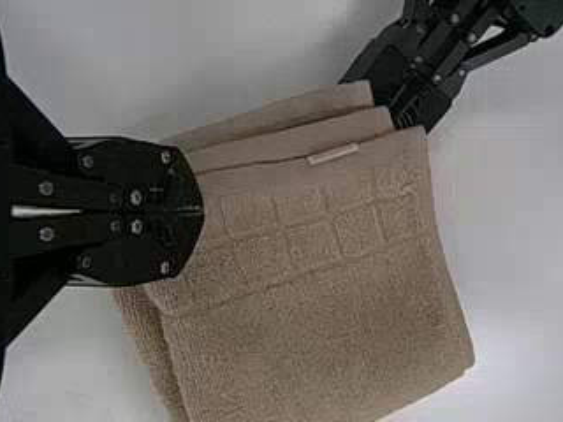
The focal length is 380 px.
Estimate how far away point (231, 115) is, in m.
0.231
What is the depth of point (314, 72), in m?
0.246
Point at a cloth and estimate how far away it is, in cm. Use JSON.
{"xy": [303, 329], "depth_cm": 22.1}
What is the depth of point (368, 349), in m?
0.235
